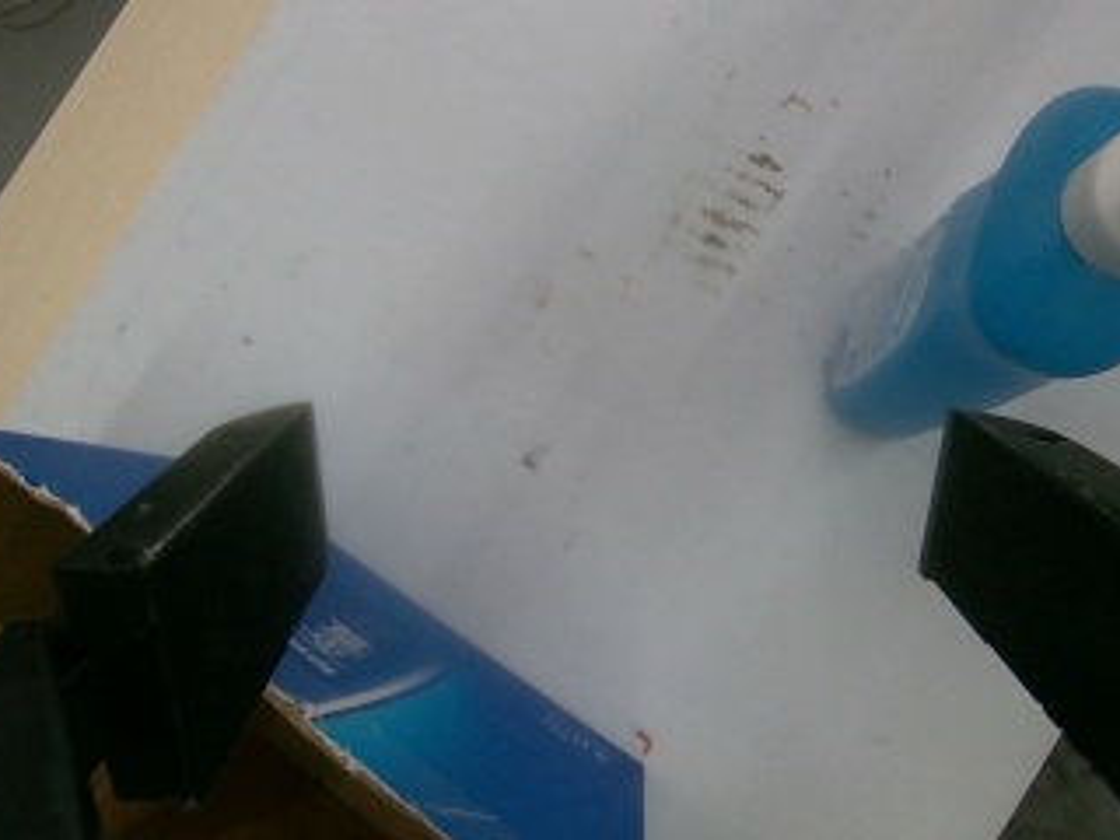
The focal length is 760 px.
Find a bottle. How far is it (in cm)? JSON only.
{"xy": [1041, 285], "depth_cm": 18.2}
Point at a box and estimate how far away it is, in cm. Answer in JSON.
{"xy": [439, 743], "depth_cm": 23.2}
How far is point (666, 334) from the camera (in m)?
0.36
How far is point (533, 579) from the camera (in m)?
0.35
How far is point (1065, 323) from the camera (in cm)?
18.3
